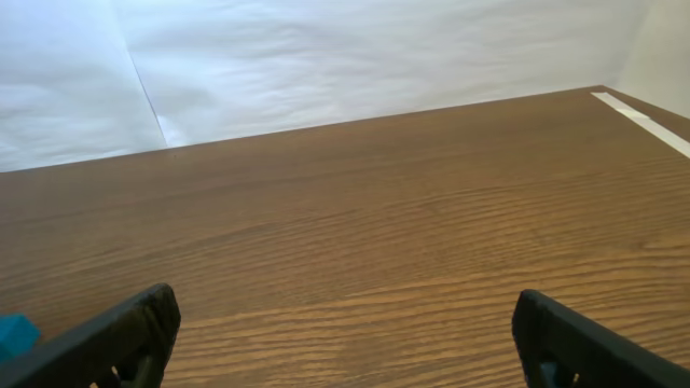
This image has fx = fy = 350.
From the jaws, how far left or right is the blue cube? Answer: left by 27.3 cm
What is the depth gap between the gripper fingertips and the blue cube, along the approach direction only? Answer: roughly 9.1 cm
